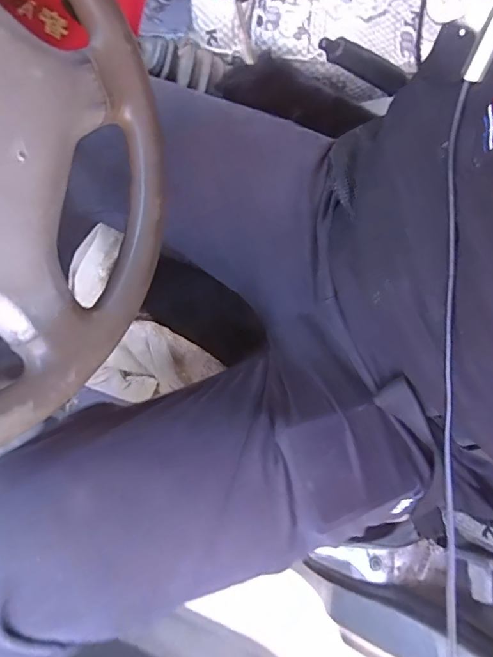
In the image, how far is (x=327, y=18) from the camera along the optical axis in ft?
2.02

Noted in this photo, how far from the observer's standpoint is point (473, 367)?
0.863 feet

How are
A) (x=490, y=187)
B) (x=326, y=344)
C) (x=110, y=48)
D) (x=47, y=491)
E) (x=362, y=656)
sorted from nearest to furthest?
(x=490, y=187), (x=47, y=491), (x=110, y=48), (x=326, y=344), (x=362, y=656)

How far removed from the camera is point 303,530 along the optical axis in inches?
12.71

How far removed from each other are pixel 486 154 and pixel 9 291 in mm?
259

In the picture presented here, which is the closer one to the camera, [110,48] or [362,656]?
[110,48]

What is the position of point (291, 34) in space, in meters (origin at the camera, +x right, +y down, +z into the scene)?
(0.063, -0.405, 0.613)

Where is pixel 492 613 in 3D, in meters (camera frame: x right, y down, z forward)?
(0.286, 0.330, 0.539)

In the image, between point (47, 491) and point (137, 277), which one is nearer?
point (47, 491)

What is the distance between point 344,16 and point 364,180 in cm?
39.3

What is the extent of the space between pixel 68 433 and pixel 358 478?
0.693 ft

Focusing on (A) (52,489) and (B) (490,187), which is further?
(A) (52,489)

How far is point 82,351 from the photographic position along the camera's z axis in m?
0.30

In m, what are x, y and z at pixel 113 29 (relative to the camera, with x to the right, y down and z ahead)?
(-0.092, -0.207, 0.312)

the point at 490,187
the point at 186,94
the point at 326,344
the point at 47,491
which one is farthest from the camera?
the point at 186,94

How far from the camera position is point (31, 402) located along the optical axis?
0.27 metres

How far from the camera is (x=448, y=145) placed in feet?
0.80

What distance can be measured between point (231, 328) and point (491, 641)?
45.1 centimetres

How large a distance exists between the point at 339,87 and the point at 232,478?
57.4cm

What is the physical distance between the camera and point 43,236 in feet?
0.91

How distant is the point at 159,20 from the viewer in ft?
3.25

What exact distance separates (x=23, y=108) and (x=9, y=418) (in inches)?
6.97

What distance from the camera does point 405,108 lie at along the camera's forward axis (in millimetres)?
320
